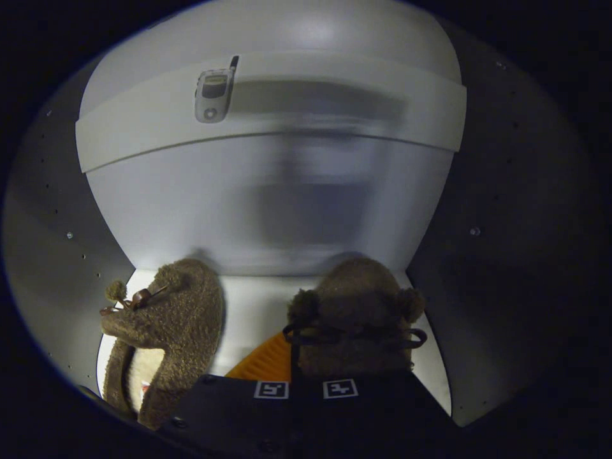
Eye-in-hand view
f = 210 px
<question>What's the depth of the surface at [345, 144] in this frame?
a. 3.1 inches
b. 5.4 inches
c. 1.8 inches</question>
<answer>b. 5.4 inches</answer>
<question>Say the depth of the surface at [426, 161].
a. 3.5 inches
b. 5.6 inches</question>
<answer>b. 5.6 inches</answer>
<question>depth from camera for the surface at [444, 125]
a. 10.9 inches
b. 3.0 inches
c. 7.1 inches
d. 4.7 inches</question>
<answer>d. 4.7 inches</answer>
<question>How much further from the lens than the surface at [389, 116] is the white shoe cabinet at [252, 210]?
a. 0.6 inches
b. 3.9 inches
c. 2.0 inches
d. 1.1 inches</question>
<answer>c. 2.0 inches</answer>
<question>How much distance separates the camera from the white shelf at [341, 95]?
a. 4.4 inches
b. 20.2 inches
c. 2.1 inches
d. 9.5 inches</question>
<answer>a. 4.4 inches</answer>
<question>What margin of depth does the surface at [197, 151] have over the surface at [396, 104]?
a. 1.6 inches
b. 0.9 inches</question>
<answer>b. 0.9 inches</answer>
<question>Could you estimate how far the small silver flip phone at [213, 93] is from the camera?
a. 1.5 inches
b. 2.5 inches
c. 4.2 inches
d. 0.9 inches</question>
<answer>c. 4.2 inches</answer>
